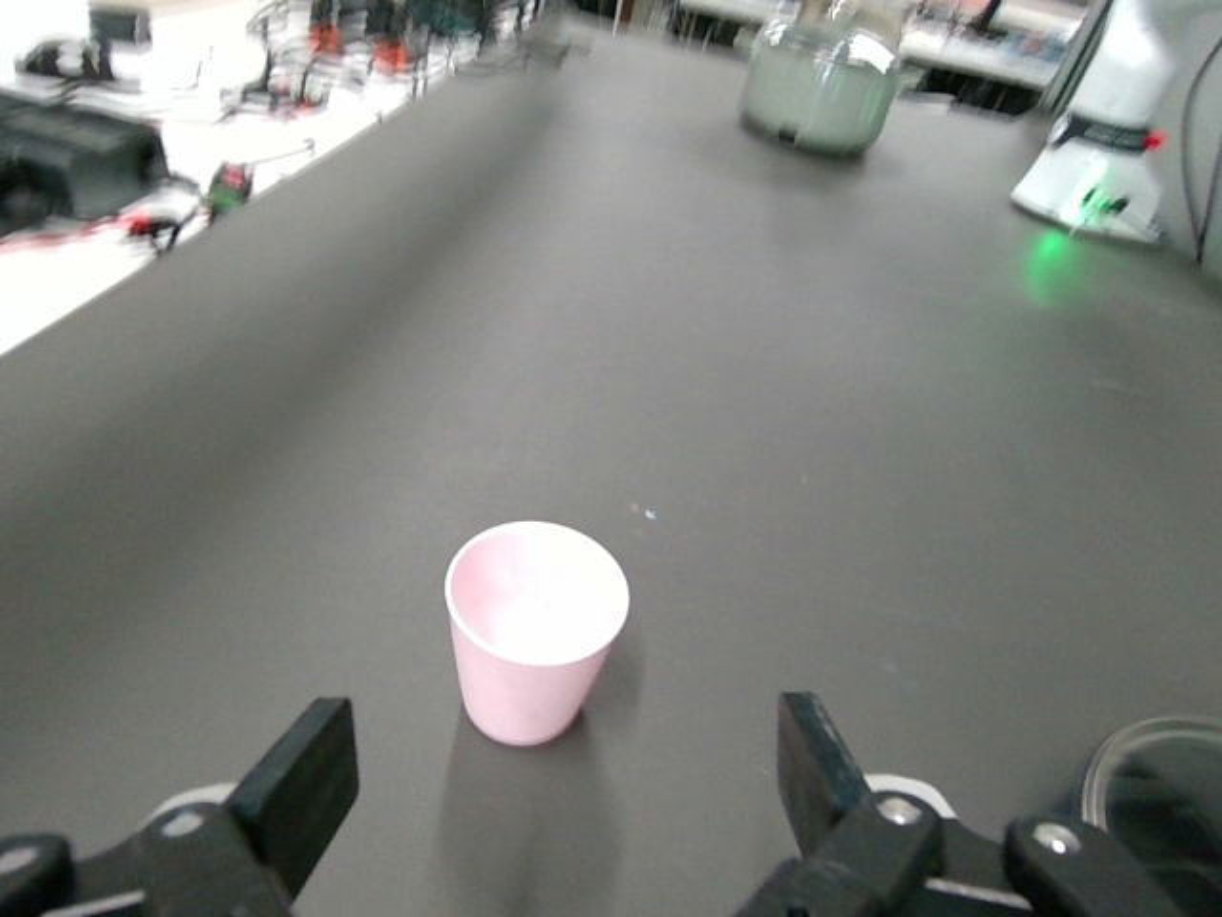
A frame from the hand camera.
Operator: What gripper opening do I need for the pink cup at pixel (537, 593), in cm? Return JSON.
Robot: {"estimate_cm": 7.1}
